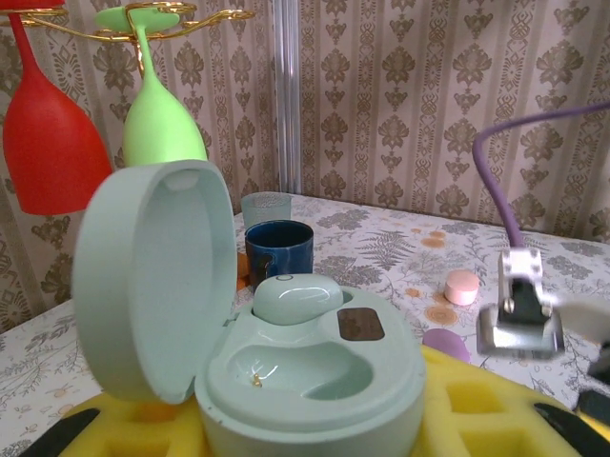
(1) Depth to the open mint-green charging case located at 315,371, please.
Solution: 6.5 centimeters
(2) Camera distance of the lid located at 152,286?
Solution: 6.9 centimeters
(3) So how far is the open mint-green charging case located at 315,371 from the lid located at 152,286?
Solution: 3.4 centimeters
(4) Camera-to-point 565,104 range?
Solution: 64.7 centimeters
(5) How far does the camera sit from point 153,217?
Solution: 6.8 centimeters
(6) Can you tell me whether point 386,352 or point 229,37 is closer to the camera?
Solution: Point 386,352
